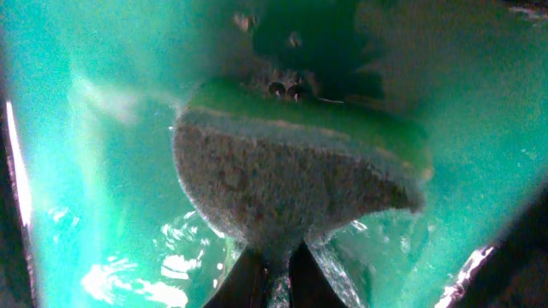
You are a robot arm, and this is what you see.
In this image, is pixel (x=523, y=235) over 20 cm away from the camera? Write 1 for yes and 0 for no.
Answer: 0
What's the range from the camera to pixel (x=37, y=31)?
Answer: 8 cm
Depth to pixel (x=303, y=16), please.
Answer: 7 cm
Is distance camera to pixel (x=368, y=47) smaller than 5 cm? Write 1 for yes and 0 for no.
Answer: 0
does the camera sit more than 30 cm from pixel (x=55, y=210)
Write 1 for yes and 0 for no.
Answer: 0
